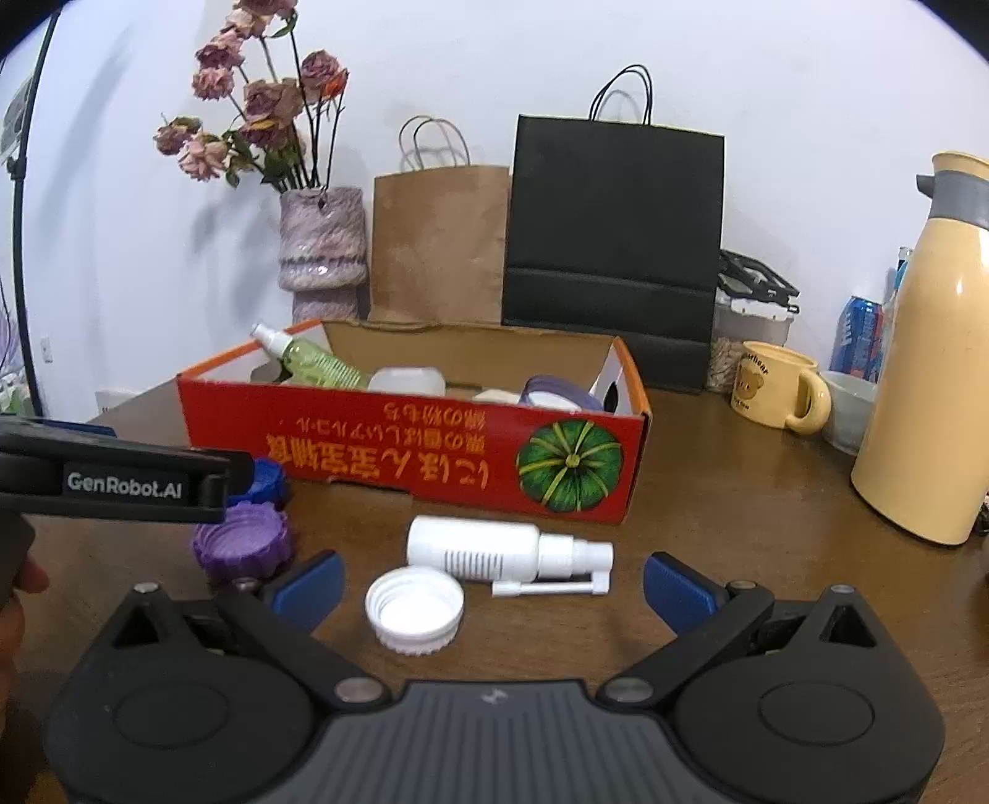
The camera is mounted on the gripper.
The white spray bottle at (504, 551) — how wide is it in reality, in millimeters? 35 millimeters.
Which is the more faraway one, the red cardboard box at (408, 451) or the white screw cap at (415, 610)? The red cardboard box.
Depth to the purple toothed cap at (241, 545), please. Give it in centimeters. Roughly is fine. 20 centimeters.
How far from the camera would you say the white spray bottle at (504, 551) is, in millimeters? 209 millimeters.
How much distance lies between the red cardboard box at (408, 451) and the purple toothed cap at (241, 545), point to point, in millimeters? 113 millimeters.
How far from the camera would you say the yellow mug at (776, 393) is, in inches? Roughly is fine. 17 inches.
